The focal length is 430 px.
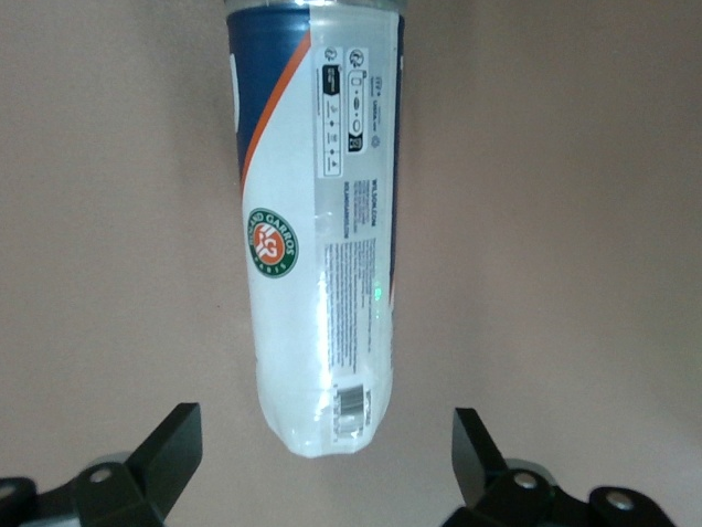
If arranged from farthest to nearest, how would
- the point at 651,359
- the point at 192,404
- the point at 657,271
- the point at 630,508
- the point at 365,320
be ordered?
the point at 651,359, the point at 657,271, the point at 365,320, the point at 192,404, the point at 630,508

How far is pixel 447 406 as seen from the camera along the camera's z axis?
309 millimetres

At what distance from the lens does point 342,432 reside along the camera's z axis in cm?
21.3

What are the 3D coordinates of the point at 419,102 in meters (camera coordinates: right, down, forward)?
(0.038, -0.088, 0.233)

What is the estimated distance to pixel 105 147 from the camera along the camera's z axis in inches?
8.77

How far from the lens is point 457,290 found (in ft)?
0.906

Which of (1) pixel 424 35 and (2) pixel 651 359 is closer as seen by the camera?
(1) pixel 424 35

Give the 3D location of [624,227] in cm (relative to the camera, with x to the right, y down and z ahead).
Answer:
(17.7, -2.4, 27.5)

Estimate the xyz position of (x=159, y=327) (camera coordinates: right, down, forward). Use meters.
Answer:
(-0.117, 0.039, 0.261)

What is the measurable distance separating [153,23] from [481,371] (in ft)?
0.935

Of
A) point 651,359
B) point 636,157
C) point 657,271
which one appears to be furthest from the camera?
point 651,359

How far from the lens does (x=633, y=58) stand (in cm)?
23.8

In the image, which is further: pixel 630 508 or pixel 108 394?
pixel 108 394

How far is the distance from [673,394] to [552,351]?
12.2 centimetres

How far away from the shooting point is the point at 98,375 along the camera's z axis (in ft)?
0.878

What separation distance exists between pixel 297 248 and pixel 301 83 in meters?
0.063

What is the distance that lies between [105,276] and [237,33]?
16.1 centimetres

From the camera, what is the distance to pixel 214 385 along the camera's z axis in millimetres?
280

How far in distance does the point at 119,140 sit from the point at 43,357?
0.469 feet

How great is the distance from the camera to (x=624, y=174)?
262mm

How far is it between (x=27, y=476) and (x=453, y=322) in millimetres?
306

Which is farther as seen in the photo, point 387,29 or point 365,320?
point 365,320

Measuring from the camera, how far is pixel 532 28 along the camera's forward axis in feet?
0.744
